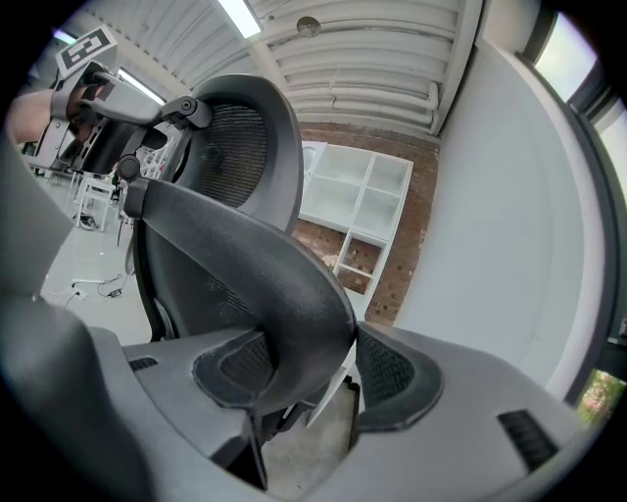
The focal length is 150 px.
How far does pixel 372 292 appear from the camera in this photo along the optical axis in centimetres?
91.1

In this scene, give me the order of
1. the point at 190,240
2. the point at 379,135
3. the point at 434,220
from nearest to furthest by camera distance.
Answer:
the point at 190,240 → the point at 434,220 → the point at 379,135

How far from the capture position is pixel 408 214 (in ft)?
3.858

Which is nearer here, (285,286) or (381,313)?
(285,286)

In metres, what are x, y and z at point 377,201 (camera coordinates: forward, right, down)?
(1.092, 0.491, -0.374)

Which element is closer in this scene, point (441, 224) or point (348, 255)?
point (441, 224)

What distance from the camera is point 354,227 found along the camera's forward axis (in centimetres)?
100.3

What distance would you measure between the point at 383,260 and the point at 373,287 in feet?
0.628

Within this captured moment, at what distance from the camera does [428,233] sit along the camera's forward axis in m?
1.056

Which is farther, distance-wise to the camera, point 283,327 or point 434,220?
point 434,220

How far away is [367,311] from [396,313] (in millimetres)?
245

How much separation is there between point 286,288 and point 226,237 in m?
0.037

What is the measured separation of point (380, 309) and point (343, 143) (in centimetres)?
172.2

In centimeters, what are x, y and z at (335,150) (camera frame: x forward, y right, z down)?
(112.7, 17.2, -84.1)

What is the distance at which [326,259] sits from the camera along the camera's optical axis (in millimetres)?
1110

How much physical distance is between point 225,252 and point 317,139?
1.956 metres

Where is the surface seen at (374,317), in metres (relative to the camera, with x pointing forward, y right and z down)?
(1.155, 0.508, 0.587)

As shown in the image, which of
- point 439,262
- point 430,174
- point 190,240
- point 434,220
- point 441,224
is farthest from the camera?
point 430,174

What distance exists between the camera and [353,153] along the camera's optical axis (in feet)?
3.574

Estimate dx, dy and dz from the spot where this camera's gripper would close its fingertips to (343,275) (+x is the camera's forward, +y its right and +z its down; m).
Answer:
(1.145, 0.248, 0.173)

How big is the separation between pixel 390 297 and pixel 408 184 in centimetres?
90.0

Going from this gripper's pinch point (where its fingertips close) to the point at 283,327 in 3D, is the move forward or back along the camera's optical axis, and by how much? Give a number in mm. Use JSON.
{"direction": "back", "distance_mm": 36}

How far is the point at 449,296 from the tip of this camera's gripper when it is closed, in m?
0.784

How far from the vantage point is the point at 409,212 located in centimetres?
117.3

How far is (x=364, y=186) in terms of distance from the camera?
989mm

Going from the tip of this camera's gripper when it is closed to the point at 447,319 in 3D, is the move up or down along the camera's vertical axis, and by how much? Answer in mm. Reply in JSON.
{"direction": "down", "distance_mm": 255}

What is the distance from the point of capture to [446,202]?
2.769 feet
